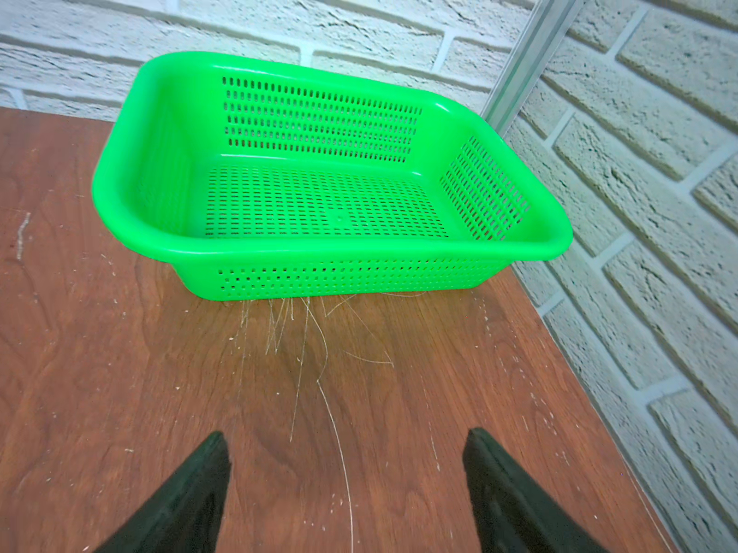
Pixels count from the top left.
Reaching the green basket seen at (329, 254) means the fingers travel 1.9 centimeters left, 0.7 centimeters up and 12.7 centimeters forward.
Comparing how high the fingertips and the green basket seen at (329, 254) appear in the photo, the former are lower.
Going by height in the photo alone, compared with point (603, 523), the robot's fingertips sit higher.
